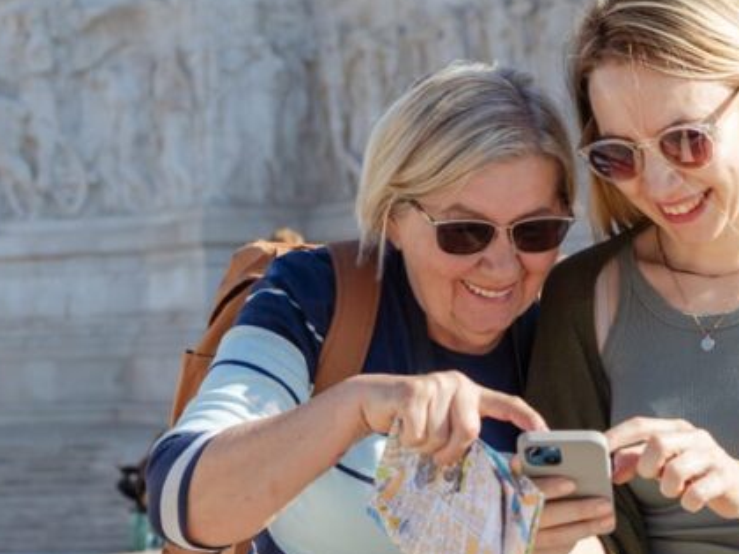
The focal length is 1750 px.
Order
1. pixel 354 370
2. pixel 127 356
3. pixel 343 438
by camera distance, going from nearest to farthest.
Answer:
1. pixel 343 438
2. pixel 354 370
3. pixel 127 356

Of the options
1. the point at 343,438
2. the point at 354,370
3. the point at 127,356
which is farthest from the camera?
the point at 127,356

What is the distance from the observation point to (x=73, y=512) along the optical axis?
569 inches

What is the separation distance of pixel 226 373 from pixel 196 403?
7 centimetres

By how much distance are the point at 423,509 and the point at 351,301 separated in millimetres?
423

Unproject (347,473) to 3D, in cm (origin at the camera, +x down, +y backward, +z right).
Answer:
(25, -219, -3)

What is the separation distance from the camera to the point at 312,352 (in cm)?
220

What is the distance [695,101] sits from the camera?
2.13m

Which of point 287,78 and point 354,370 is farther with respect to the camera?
point 287,78

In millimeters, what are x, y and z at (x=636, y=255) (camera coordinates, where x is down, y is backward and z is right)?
(-27, -2309, 349)

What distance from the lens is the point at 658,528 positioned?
2127 millimetres

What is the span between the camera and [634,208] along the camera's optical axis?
236 cm

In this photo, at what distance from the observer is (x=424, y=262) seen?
2216 mm

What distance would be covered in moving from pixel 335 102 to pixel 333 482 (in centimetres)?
1741

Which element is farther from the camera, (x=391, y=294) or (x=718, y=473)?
(x=391, y=294)

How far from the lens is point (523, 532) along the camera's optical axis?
1.84m

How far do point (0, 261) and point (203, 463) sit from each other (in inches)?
754

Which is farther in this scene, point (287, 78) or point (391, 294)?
point (287, 78)

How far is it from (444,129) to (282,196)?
17.5 metres

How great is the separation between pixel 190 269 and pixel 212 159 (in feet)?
4.13

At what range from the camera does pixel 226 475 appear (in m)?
1.89

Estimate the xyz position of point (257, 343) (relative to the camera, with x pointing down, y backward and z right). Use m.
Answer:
(0.08, -2.13, -0.14)

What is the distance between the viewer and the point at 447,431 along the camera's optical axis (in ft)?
5.97
